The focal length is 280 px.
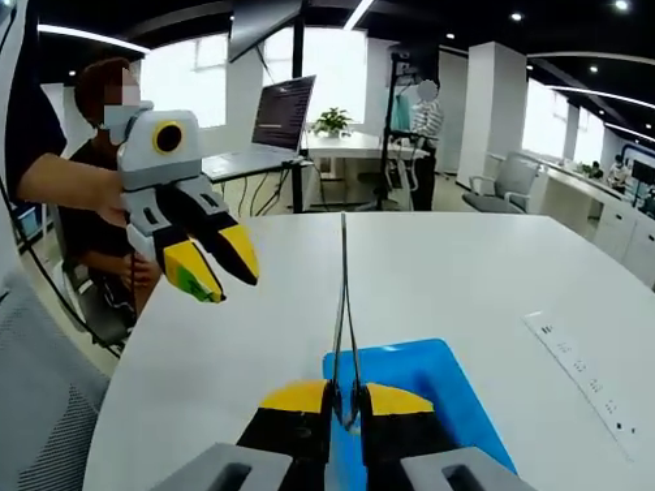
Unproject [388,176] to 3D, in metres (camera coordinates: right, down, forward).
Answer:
(0.515, -0.595, 2.258)

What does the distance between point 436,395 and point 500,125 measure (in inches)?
170.12

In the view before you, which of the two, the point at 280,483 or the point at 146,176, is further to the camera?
the point at 146,176

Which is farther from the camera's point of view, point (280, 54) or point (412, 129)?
point (280, 54)

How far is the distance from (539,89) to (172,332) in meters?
5.96

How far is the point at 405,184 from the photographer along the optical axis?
2.21m

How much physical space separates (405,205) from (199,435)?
2.35 meters

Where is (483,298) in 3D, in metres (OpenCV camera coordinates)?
(0.246, 0.083, 0.378)

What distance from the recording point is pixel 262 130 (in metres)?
0.88

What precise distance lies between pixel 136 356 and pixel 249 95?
4441mm

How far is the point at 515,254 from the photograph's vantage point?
0.51 metres

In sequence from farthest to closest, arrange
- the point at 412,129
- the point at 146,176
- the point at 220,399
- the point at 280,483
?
1. the point at 412,129
2. the point at 220,399
3. the point at 146,176
4. the point at 280,483

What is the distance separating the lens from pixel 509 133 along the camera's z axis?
3.28 metres

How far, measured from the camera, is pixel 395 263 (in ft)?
1.56

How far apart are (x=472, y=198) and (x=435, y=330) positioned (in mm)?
2101

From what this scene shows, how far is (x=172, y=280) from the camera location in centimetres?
15.8

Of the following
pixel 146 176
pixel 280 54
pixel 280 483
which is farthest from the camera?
pixel 280 54

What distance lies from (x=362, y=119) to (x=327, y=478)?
452.1cm

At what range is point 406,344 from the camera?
0.795ft

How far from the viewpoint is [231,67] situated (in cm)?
353.1

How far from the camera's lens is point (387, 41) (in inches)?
137.50

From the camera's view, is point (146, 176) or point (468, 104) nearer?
point (146, 176)

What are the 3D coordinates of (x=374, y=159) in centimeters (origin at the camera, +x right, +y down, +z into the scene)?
(46.1, -87.1, 264.8)
